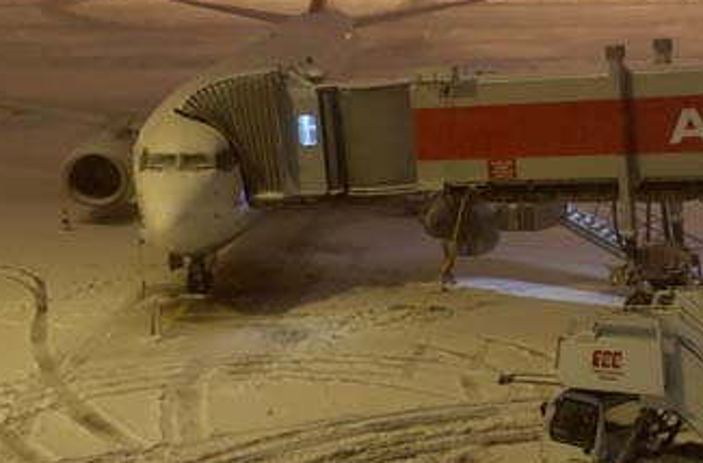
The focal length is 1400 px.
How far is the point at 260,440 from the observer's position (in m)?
22.1

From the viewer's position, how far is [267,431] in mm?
22462

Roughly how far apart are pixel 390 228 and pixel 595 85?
11.9 m

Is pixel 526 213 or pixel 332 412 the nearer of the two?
pixel 332 412

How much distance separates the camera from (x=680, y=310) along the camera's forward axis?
1776cm

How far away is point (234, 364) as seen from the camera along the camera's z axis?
86.0 ft

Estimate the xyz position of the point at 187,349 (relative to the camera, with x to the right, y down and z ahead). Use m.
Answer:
(-3.15, 2.26, 27.35)

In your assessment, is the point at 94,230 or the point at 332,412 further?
the point at 94,230

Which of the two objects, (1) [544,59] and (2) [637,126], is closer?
(2) [637,126]

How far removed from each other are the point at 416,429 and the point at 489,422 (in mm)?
1194

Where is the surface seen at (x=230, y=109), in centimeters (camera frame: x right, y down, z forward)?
(-260, -263, 3031)

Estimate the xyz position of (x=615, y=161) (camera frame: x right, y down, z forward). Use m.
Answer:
(5.01, -1.33, 26.26)

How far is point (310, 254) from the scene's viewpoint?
114 feet

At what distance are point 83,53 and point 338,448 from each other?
50971 millimetres

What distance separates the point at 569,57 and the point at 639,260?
114 feet

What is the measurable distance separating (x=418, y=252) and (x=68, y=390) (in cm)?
1175

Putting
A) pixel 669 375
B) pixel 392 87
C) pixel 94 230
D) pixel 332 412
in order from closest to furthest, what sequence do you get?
pixel 669 375
pixel 332 412
pixel 392 87
pixel 94 230

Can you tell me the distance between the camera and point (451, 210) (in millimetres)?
29194

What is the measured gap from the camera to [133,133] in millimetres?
36926

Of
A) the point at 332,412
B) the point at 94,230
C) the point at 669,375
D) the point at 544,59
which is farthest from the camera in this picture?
the point at 544,59

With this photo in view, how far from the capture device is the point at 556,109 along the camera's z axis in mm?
26707

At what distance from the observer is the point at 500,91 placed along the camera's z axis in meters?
27.2

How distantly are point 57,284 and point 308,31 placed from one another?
1436 centimetres
